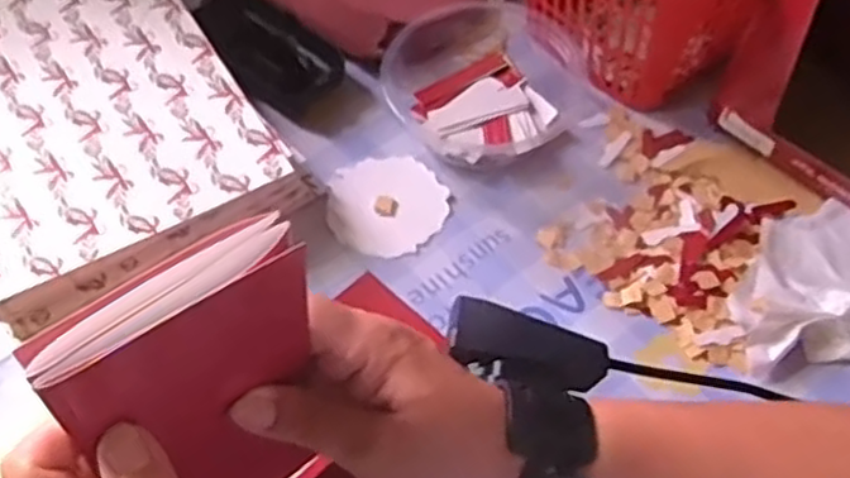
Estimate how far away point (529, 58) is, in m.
0.49
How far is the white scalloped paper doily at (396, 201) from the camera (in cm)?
48.8
